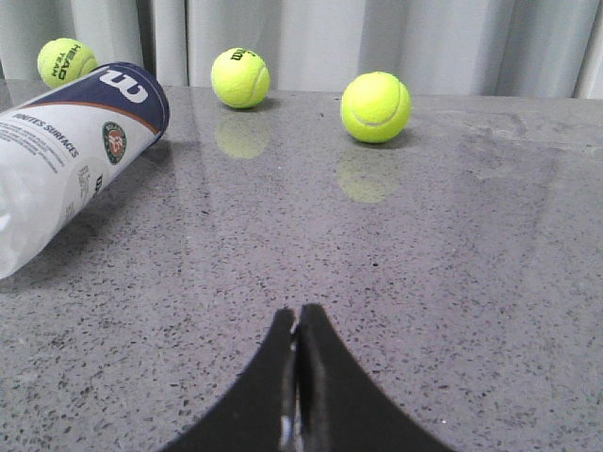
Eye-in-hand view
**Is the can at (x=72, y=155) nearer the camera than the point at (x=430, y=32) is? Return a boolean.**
true

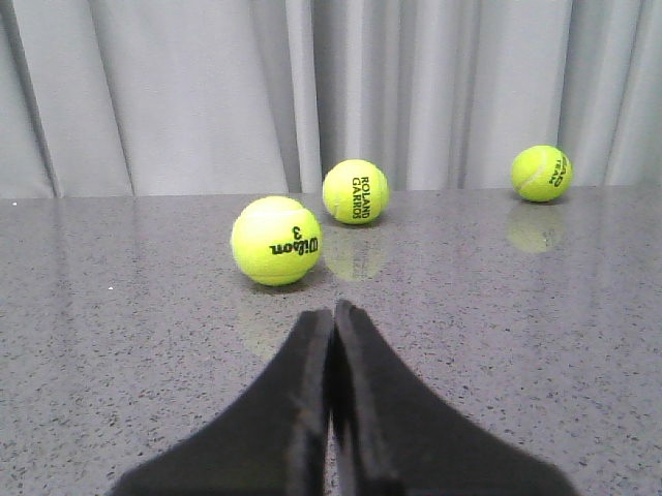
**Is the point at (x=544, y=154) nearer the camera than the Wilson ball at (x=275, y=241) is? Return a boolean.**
false

